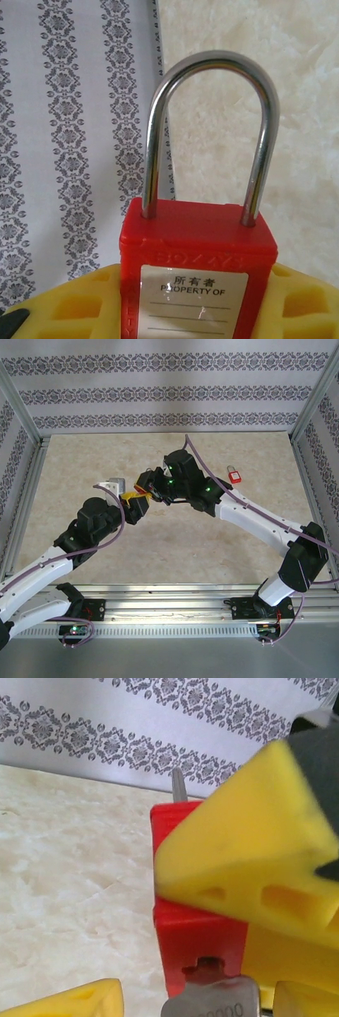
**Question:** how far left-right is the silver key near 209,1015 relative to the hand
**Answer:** right by 2 millimeters

